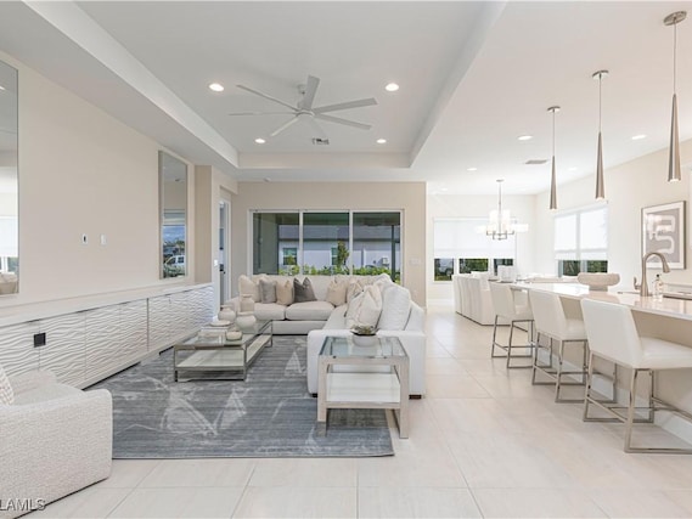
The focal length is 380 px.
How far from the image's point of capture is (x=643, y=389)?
9.25 feet

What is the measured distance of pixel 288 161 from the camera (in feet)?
23.2

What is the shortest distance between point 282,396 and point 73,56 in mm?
3233

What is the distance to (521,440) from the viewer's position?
2472 millimetres

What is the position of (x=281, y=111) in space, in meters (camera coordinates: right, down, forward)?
(-0.84, -1.93, 4.88)

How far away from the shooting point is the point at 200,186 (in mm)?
6623

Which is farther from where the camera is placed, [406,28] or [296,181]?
[296,181]

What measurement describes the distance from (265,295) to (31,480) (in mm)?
4265

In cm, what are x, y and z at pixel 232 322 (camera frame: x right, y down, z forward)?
(-133, 74, 442)

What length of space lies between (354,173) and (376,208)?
1132mm

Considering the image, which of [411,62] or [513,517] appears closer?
[513,517]

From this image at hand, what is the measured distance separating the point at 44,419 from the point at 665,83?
17.5ft

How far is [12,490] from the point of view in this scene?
1699 millimetres

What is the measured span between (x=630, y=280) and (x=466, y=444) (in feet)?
19.5

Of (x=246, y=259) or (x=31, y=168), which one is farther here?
(x=246, y=259)

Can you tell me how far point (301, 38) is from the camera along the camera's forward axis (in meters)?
3.24

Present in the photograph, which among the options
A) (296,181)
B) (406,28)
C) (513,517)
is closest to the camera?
(513,517)

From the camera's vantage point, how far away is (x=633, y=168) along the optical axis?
6.32 meters

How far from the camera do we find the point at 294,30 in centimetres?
314

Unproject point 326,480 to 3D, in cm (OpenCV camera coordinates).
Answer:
(-10, 119, 202)

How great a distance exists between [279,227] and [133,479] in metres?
6.74

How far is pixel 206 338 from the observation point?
386cm

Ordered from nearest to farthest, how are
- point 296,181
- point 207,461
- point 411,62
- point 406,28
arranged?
point 207,461 → point 406,28 → point 411,62 → point 296,181
